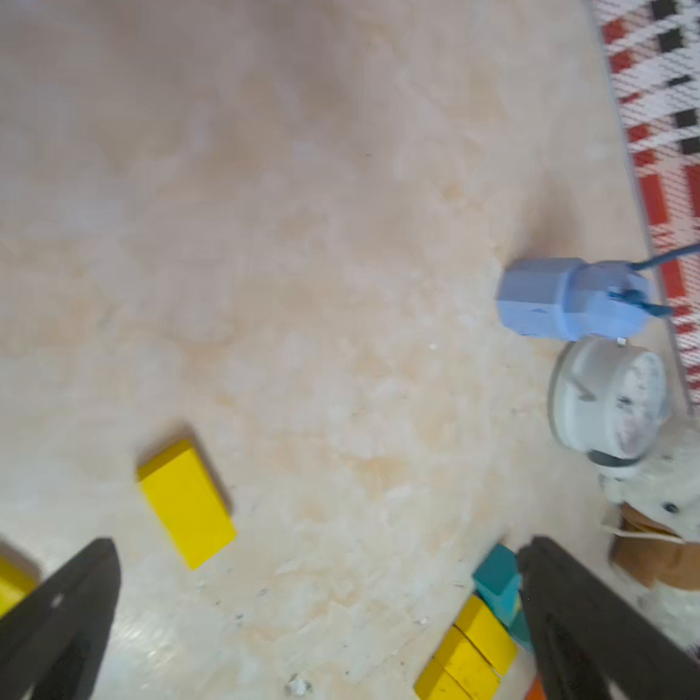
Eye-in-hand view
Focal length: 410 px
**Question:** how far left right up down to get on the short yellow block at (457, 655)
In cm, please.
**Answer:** Lining the jaws up with the short yellow block at (457, 655) requires a translation of 12.0 cm right and 30.8 cm down.

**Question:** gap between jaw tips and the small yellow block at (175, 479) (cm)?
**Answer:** The small yellow block at (175, 479) is located 14.4 cm from the end effector's fingertips.

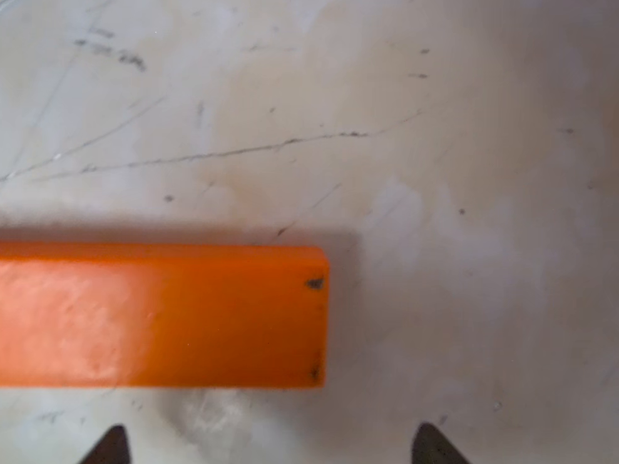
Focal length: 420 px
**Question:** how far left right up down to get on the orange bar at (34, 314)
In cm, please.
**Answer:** Lining the jaws up with the orange bar at (34, 314) requires a translation of 5.0 cm left and 3.0 cm up.

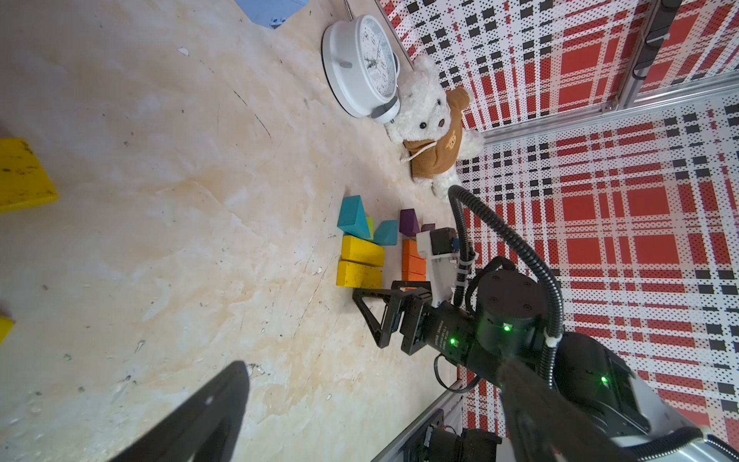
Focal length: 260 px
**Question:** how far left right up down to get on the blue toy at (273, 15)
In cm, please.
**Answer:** Lining the jaws up with the blue toy at (273, 15) requires a translation of 9.5 cm left and 14.6 cm up.

